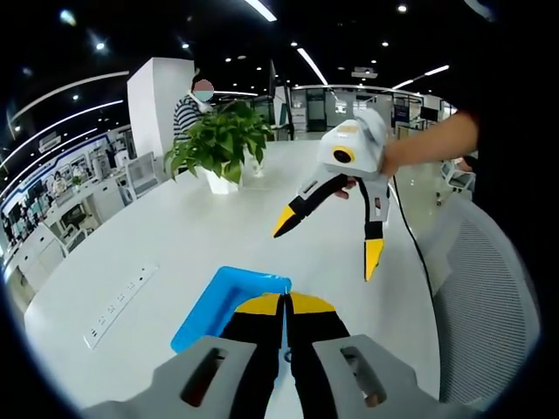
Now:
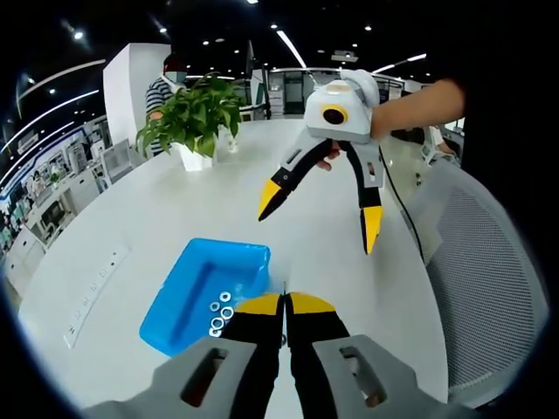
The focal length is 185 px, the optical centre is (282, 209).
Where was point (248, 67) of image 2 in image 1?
[271, 87]
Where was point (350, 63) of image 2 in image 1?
[370, 79]
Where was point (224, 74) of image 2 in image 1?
[247, 90]
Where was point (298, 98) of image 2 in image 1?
[320, 115]
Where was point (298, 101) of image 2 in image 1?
[320, 119]
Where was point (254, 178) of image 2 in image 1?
[277, 203]
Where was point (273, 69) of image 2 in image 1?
[295, 86]
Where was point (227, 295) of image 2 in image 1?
hidden
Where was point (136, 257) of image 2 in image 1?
[165, 275]
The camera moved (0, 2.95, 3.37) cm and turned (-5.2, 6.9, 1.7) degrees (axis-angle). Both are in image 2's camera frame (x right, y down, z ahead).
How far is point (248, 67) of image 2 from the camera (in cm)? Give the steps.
In image 1: (271, 87)
Lens distortion: too large to triangulate
Estimated depth ≈ 137.4 cm
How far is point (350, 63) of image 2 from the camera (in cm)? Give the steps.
In image 1: (370, 79)
Lens distortion: too large to triangulate
Estimated depth ≈ 418.5 cm
